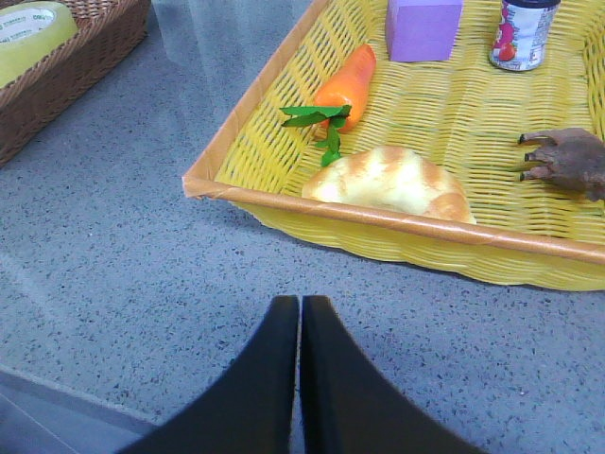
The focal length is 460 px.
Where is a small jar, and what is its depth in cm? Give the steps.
Pixel: (522, 35)
Edge pixels: (498, 26), (547, 38)
Size in the image = sqrt((547 - 498)^2 + (38 - 26)^2) = 50 px
Physical size ≈ 4.3 cm
Distance from the camera = focal length * physical size / size in the image = 460 * 4.3 / 50 = 39.6 cm
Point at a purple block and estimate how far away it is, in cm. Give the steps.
Pixel: (421, 30)
Edge pixels: (386, 31), (457, 31)
Size in the image = 457 - 386 = 71 px
Physical size ≈ 6.7 cm
Distance from the camera = focal length * physical size / size in the image = 460 * 6.7 / 71 = 43.4 cm
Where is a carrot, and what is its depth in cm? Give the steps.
Pixel: (347, 87)
Edge pixels: (337, 72), (367, 99)
Size in the image = sqrt((367 - 337)^2 + (99 - 72)^2) = 40 px
Physical size ≈ 3.5 cm
Distance from the camera = focal length * physical size / size in the image = 460 * 3.5 / 40 = 40.2 cm
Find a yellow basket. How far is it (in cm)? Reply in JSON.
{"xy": [460, 111], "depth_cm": 40.8}
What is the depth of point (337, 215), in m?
0.243
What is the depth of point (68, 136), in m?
0.435
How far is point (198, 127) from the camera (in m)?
0.432
